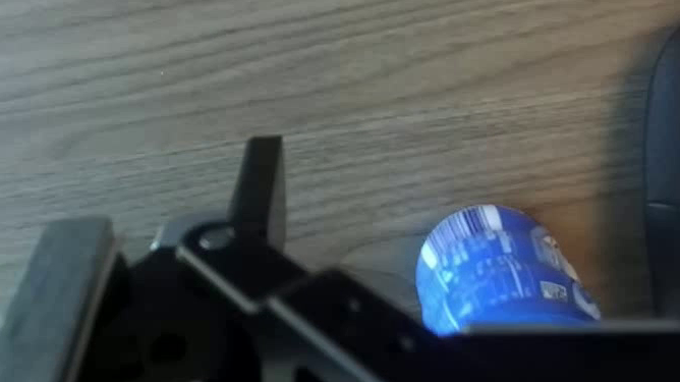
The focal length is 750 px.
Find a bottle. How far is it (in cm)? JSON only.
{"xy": [496, 266], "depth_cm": 23.8}
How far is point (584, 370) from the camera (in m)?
0.088
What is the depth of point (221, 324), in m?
0.114
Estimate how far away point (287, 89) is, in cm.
28.1
